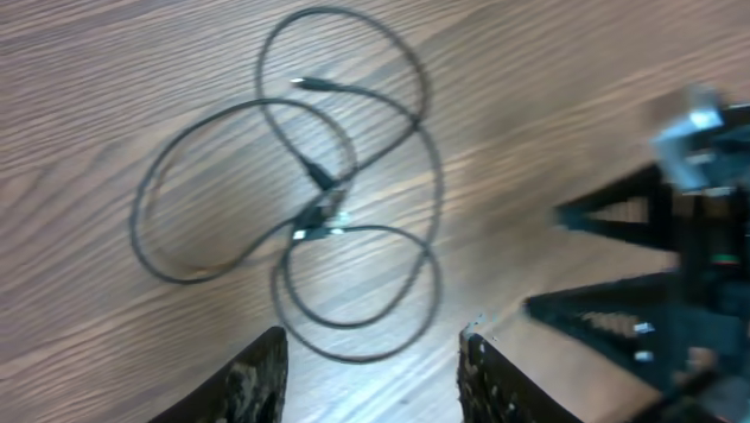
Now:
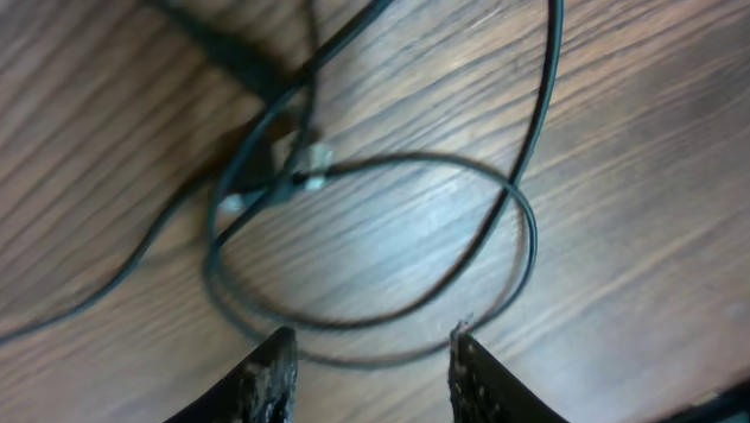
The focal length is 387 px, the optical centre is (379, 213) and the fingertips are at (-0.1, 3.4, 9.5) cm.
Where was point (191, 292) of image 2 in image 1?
[261, 286]
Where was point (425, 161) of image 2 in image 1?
[385, 230]
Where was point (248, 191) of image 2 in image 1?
[307, 230]
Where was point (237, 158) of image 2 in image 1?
[307, 214]
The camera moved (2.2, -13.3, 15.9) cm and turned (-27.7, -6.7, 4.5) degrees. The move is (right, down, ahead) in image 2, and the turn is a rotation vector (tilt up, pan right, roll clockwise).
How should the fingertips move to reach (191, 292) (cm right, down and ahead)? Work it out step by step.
Match in image 1: (261, 286)
Lens distortion: small
Without the rotation = (261, 286) rotated by (27.7, 6.7, -4.5) degrees = (306, 103)
Disparity in y = 103 - 292 = -189 px
Pixels from centre = 103 - 213 = -110 px
Depth = (focal length · move down - pixels from centre · move ahead) / disparity = (387 · (-13.3) - (-110) · 15.9) / (-189) = (-5147.1 - (-1749)) / (-189) = -3398.1 / (-189) = 18.0 cm
Right of the camera = (x - centre x) · depth / focal length = (191 - 379) · 18.0 / 387 = -8.7 cm
Down from the camera = (y - centre y) · depth / focal length = (292 - 213) · 18.0 / 387 = 3.7 cm
From the fingertips = (right, down, depth) - fingertips = (-8.7, 3.7, 18.0) - (-0.1, 3.4, 9.5) = (-8.6, 0.3, 8.5) cm
Would closing now pinch that exact spot? no
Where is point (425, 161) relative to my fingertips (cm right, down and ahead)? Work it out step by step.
Match in image 1: (385, 230)
Lens distortion: small
Without the rotation = (385, 230) rotated by (27.7, 6.7, -4.5) degrees = (428, 28)
Disparity in y = 28 - 161 = -133 px
Pixels from centre = 28 - 213 = -185 px
Depth = (focal length · move down - pixels from centre · move ahead) / disparity = (387 · (-13.3) - (-185) · 15.9) / (-133) = (-5147.1 - (-2941.5)) / (-133) = -2205.6 / (-133) = 16.6 cm
Right of the camera = (x - centre x) · depth / focal length = (425 - 379) · 16.6 / 387 = 2.0 cm
Down from the camera = (y - centre y) · depth / focal length = (161 - 213) · 16.6 / 387 = -2.2 cm
From the fingertips = (right, down, depth) - fingertips = (2.0, -2.2, 16.6) - (-0.1, 3.4, 9.5) = (2.1, -5.6, 7.1) cm
Would closing now pinch that exact spot? no
